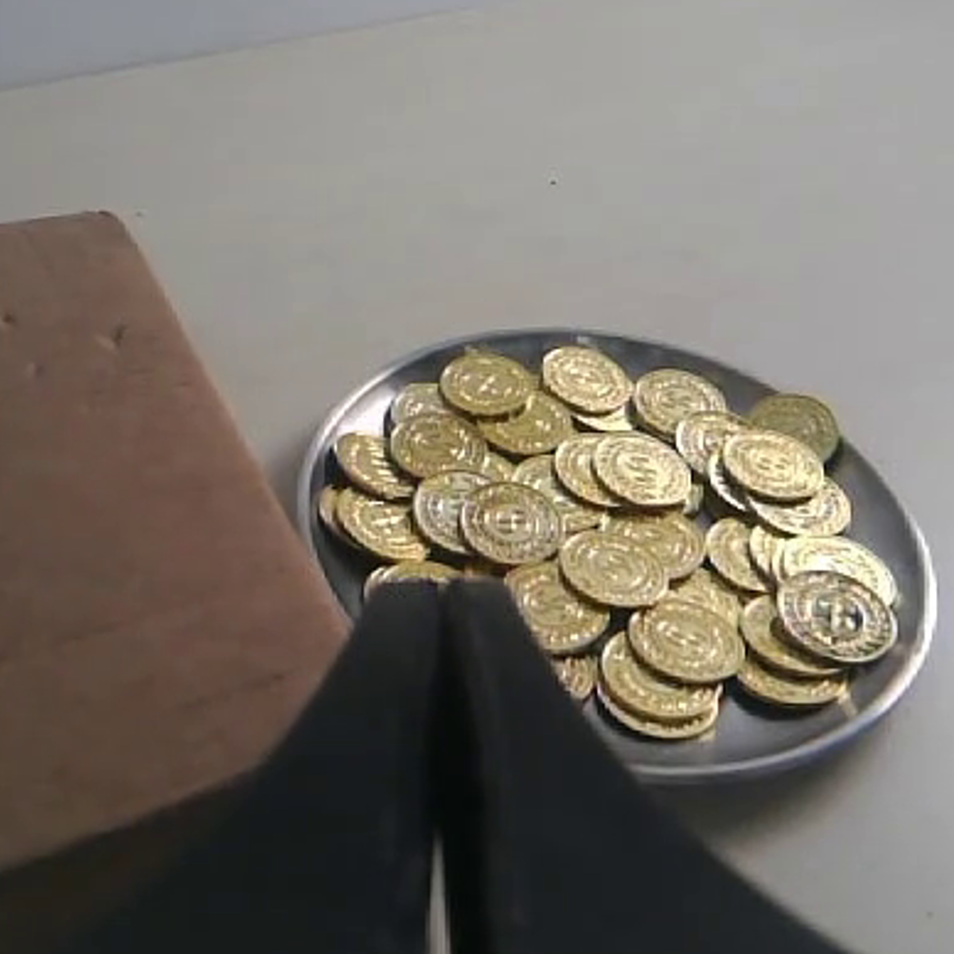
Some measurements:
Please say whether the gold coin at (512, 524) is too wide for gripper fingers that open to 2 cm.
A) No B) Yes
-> B
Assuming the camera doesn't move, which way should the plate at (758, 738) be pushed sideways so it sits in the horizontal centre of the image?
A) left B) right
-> A
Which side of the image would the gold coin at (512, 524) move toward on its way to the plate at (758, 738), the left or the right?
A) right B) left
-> A
